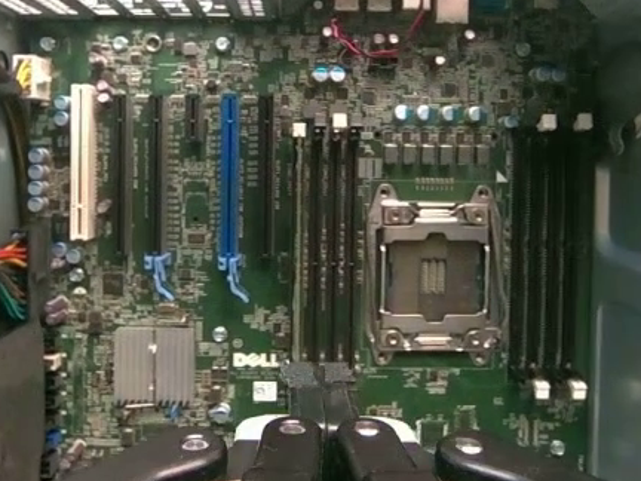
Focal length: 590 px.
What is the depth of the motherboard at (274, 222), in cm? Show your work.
Physical size ~ 31.1 cm
Edges: (52, 224), (587, 221)
Size in the image = sqrt((587 - 52)**2 + (224 - 221)**2) = 535 px
Depth = focal length * physical size / size in the image = 590 * 31.1 / 535 = 34.3 cm
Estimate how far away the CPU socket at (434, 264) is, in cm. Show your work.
Physical size ~ 8.6 cm
Edges: (434, 202), (434, 351)
Size in the image = 351 - 202 = 149 px
Depth = focal length * physical size / size in the image = 590 * 8.6 / 149 = 34.1 cm
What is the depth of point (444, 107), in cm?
33.6
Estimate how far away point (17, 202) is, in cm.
34.2
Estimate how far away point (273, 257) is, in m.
0.341
